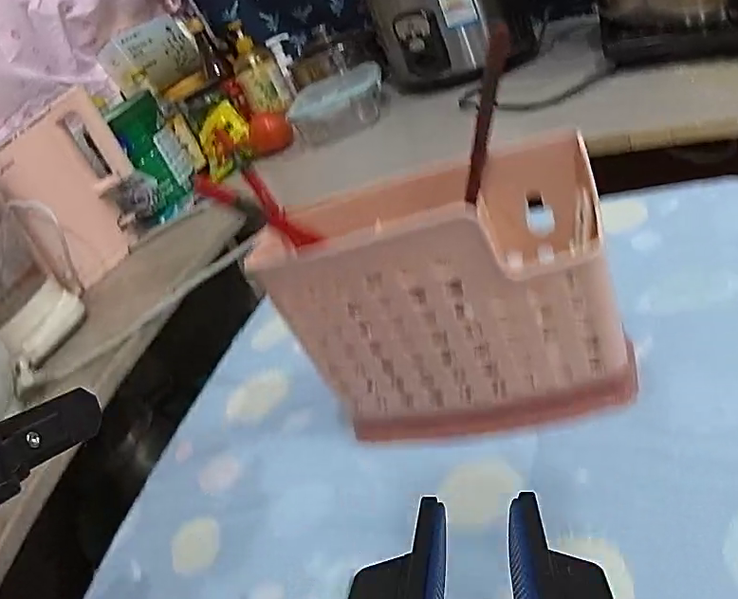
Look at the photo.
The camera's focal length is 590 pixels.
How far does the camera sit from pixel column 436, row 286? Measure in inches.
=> 11.2 inches.
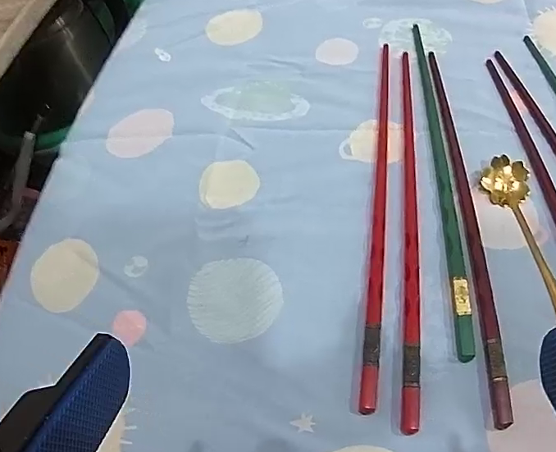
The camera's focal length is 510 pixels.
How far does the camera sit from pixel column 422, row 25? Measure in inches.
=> 13.1 inches.
